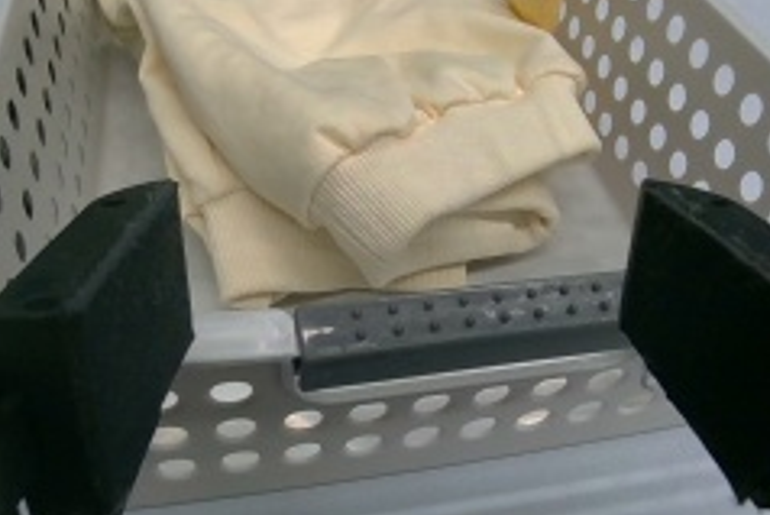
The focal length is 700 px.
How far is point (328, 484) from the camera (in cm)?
18.5
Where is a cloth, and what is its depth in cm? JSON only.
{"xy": [363, 108], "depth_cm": 19.6}
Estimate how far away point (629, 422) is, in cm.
19.4
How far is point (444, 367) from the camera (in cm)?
12.7
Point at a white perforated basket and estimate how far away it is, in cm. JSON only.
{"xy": [706, 114], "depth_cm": 21.6}
